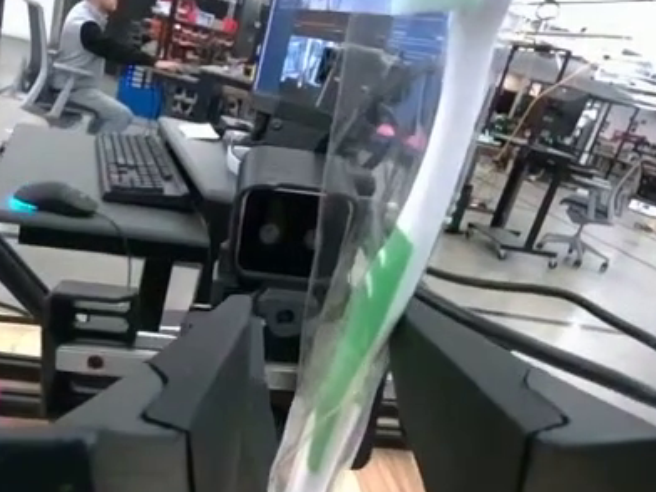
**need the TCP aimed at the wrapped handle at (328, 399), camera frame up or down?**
down

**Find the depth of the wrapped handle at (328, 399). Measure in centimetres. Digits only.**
10.3

